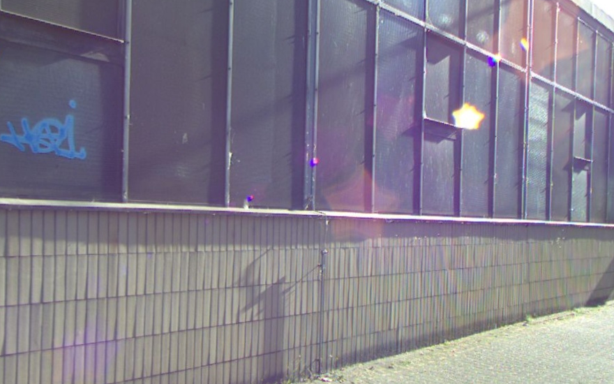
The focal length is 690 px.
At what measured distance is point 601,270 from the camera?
40.6 feet

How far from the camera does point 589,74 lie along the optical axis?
12.1 meters

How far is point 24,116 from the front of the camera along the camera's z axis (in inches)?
145

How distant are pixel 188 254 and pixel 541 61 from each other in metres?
7.43

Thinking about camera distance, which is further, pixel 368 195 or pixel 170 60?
pixel 368 195

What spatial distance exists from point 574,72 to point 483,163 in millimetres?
3762

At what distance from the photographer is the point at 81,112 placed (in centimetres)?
409

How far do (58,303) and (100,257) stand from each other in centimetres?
39

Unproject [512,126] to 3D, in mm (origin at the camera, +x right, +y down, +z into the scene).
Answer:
(2559, -790, 9621)

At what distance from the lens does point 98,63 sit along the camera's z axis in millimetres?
4146

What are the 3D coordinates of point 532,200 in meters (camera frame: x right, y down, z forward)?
(3.01, 0.14, 10.29)

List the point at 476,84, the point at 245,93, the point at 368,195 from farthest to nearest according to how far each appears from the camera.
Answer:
the point at 476,84, the point at 368,195, the point at 245,93

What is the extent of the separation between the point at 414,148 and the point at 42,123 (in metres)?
4.57

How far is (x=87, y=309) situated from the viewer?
3.89 metres

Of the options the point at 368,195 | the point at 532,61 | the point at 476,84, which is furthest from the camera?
the point at 532,61

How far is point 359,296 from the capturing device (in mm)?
6361

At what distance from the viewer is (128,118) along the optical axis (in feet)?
14.2

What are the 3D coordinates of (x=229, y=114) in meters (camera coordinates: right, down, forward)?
(-0.58, -0.54, 5.07)

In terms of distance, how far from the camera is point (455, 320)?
26.2 ft

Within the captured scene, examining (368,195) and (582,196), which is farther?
(582,196)

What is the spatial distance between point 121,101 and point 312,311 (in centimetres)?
244

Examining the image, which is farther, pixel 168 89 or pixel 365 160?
pixel 365 160

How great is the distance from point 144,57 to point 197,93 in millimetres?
473
